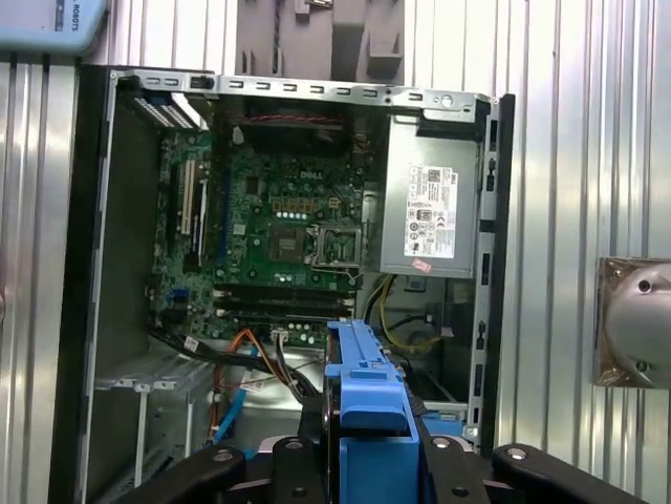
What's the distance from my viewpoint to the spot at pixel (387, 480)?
4.5 in or so.
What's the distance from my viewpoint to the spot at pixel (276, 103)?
13.6 in or so.
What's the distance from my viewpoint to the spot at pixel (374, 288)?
19.7 in or so.
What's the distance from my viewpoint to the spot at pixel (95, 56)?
20.2 in or so.
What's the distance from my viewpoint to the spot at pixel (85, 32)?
18.9 in or so.
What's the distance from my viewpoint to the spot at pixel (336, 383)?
5.6 in or so.
